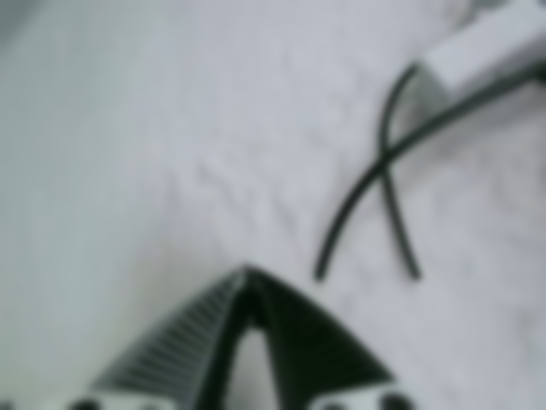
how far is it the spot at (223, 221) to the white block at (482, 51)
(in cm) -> approx 11.9 cm
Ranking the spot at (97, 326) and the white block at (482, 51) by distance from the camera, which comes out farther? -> the spot at (97, 326)
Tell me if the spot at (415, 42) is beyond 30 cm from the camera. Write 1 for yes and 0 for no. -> 0
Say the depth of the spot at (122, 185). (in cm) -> 20.5 cm.
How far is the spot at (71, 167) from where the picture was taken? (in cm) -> It's 22.1 cm away.
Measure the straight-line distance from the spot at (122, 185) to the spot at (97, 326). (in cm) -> Just about 7.2 cm.
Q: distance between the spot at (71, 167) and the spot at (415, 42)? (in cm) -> They're about 18.8 cm apart.
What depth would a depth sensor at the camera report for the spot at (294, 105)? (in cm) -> It's roughly 17.7 cm from the lens.
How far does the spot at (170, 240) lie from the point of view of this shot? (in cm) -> I'd estimate 18.7 cm.
